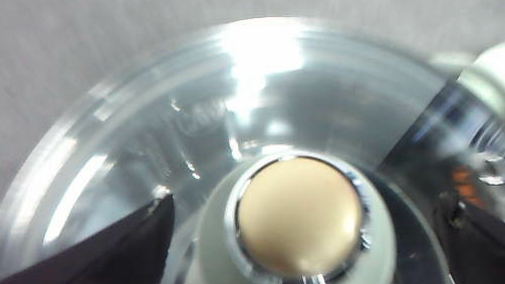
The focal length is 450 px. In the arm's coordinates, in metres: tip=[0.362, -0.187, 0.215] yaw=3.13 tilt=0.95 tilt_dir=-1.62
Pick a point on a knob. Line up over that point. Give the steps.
Knob: pixel (299, 220)
Spot straight below the gripper: (305, 219)
Gap right in the image: about -0.002 m
Gap up in the image: about 0.000 m
Image right, in the arm's axes = (cos(yaw), sin(yaw)) = (cos(3.13), sin(3.13)) = (-1.000, 0.012)
Image up, in the arm's axes = (-sin(yaw), cos(yaw)) = (-0.012, -1.000)
Move = gap right * image right + gap up * image up = -0.002 * (-1.000, 0.012) + 0.000 * (-0.012, -1.000) = (0.002, 0.000) m
Goal = tip + move = (0.362, -0.187) + (0.002, 0.000) = (0.364, -0.187) m
Length of the move = sqrt(0.002^2 + 0.000^2) = 0.002 m
Lined up before moving (within 0.02 m)? 0.002 < 0.02, so yes
